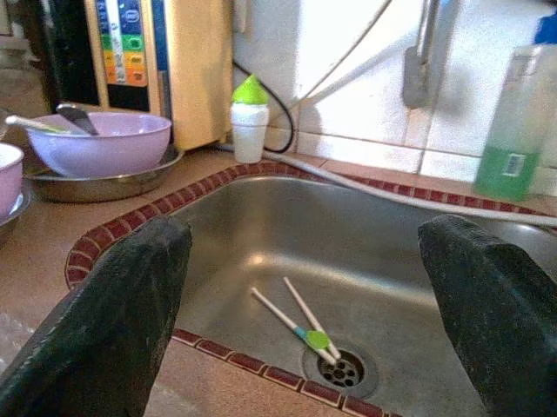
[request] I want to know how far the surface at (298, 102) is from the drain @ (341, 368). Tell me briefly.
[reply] Around 37.5 cm.
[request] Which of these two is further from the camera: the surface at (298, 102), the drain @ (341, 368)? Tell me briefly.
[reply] The surface at (298, 102) is deeper.
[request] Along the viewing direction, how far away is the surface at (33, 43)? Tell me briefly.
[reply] About 45.8 cm.
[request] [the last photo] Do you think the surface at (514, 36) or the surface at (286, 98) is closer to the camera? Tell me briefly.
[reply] The surface at (514, 36), by the look of it.
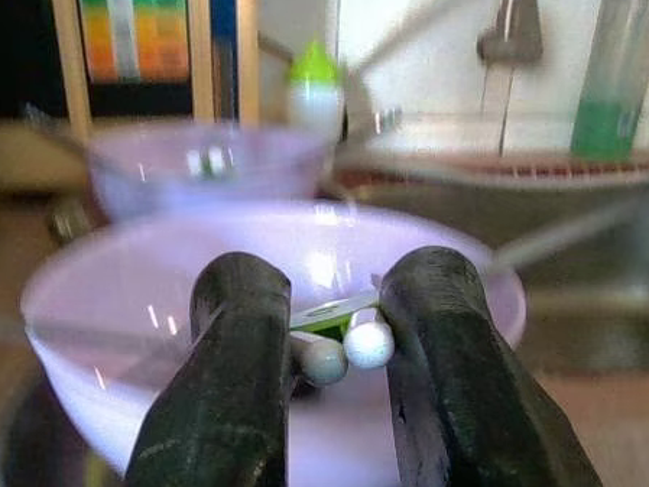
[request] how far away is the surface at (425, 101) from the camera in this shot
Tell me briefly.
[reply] Somewhere near 62.2 cm.
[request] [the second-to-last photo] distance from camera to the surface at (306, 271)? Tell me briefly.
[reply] Somewhere near 50.6 cm.
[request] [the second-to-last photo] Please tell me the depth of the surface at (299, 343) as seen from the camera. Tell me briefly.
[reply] 40.1 cm or so.
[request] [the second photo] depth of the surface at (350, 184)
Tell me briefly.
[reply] Roughly 53.7 cm.
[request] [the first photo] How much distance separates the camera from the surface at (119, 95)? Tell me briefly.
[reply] About 46.2 cm.
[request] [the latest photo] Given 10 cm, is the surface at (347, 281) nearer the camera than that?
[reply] No.
